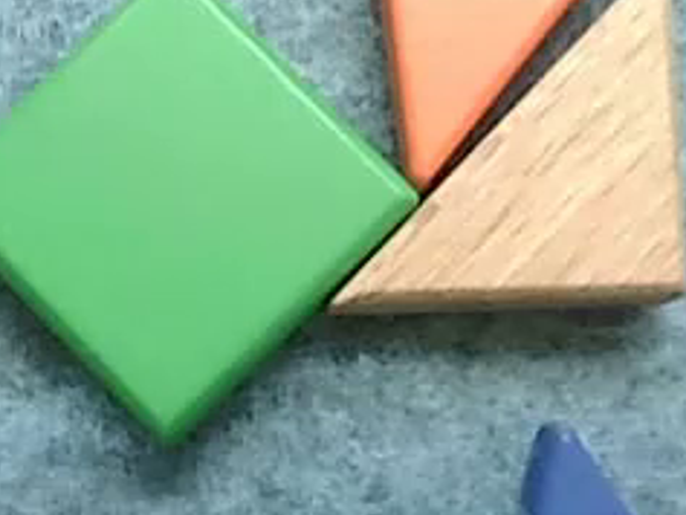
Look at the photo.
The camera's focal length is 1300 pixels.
| 3D distance between the green square seen at (169, 198) and the tan triangle seen at (560, 212) | 38 millimeters |
| the green square real width | 35 millimeters |
